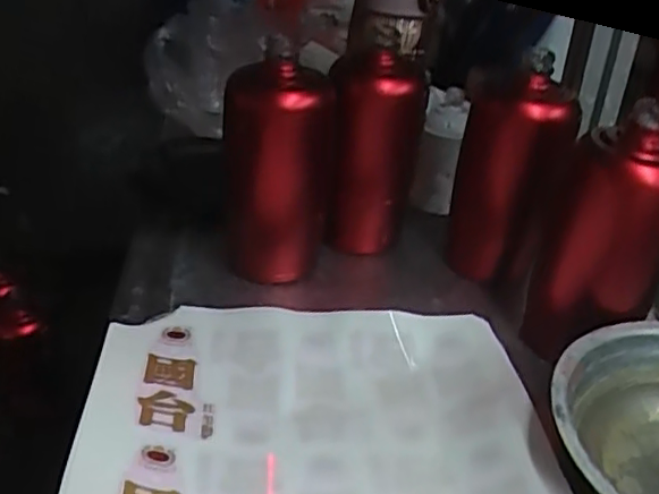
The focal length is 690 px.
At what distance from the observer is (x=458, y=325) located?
1.615 ft

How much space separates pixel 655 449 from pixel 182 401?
294mm

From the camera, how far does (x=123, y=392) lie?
1.328ft

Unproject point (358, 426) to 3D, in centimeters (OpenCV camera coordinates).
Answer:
(1.9, 11.3, 43.3)

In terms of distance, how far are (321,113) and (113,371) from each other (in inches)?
9.65

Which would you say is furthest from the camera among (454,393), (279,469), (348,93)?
(348,93)

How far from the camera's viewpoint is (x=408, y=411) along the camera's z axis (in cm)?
44.6

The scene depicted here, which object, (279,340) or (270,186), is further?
(270,186)

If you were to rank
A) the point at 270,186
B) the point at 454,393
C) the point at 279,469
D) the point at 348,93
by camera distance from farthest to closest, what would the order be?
the point at 270,186 > the point at 348,93 > the point at 454,393 > the point at 279,469

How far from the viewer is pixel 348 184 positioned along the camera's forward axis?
24.15 inches

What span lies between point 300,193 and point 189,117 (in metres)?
0.195

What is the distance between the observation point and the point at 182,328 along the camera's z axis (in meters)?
0.472

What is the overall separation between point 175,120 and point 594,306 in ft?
1.666

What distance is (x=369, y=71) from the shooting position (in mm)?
529

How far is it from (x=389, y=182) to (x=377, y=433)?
0.270m

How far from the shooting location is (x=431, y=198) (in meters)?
0.670

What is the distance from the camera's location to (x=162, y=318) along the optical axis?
475 millimetres

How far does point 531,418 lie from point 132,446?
23.8 cm

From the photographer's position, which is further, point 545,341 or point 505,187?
point 505,187

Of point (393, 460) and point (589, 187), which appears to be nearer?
point (393, 460)

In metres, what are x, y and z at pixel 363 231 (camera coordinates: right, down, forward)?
(0.031, -0.014, 0.618)

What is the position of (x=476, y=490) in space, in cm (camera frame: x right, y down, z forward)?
(8.4, 13.8, 39.1)

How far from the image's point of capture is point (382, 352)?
482 mm
